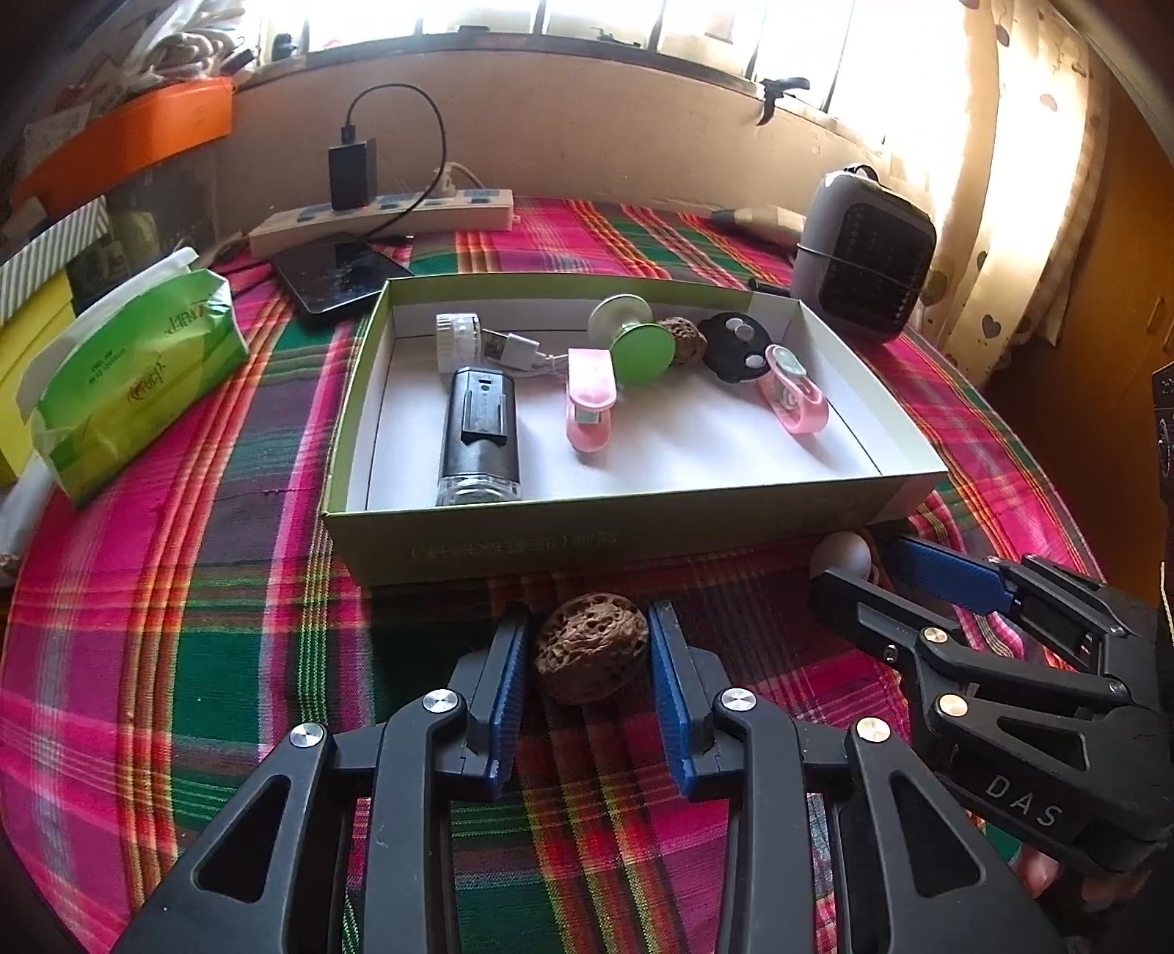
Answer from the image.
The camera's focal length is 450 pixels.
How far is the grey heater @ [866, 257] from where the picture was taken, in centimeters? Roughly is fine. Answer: Its depth is about 25 centimeters.
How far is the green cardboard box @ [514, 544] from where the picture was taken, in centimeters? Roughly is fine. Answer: Its depth is about 12 centimeters.
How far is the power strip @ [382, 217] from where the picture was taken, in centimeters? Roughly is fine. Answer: Its depth is about 30 centimeters.
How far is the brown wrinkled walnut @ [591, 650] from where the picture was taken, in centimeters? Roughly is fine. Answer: Its depth is about 10 centimeters.
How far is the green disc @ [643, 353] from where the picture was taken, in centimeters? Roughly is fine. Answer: Its depth is about 19 centimeters.
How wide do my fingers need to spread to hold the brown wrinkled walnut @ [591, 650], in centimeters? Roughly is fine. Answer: Approximately 3 centimeters.
